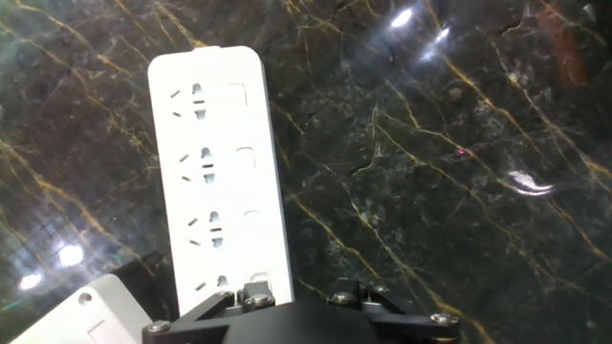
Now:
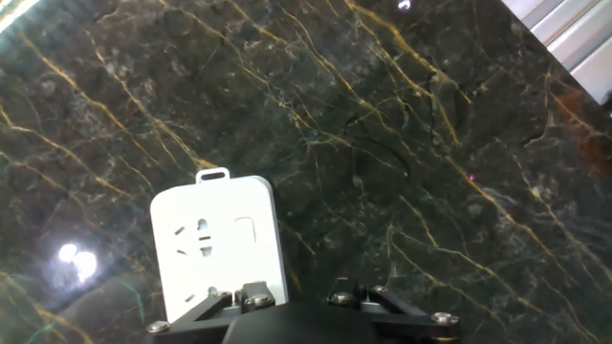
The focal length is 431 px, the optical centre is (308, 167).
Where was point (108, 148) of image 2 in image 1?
[110, 27]
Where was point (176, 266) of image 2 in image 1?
[171, 127]
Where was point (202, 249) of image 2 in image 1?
[195, 113]
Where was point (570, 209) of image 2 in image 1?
[546, 94]
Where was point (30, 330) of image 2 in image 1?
[28, 200]
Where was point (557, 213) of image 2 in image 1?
[534, 98]
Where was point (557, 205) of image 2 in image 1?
[534, 90]
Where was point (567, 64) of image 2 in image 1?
out of view
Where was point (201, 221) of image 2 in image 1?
[195, 85]
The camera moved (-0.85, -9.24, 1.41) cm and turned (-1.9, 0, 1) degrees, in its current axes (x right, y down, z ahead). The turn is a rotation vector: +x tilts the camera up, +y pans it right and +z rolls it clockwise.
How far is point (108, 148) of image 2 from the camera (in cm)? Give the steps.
Same point in image 1: (110, 27)
Lens distortion: small
Without the rotation = (110, 27) rotated by (1.9, 0, -1) degrees = (105, 15)
Shift in y = 15 - 148 = -133 px
Pixels from centre = 15 - 167 = -152 px
Depth = (focal length * move down - pixels from centre * move ahead) / shift = (431 * (-9.24) - (-152) * 1.41) / (-133) = (-3982.44 - (-214.32)) / (-133) = -3768.12 / (-133) = 28.3 cm
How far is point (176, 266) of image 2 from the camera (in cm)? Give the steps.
Same point in image 1: (171, 127)
Lens distortion: small
Without the rotation = (171, 127) rotated by (1.9, 0, -1) degrees = (170, 115)
Shift in y = 115 - 266 = -151 px
Pixels from centre = 115 - 167 = -52 px
Depth = (focal length * move down - pixels from centre * move ahead) / shift = (431 * (-9.24) - (-52) * 1.41) / (-151) = (-3982.44 - (-73.32)) / (-151) = -3909.12 / (-151) = 25.9 cm
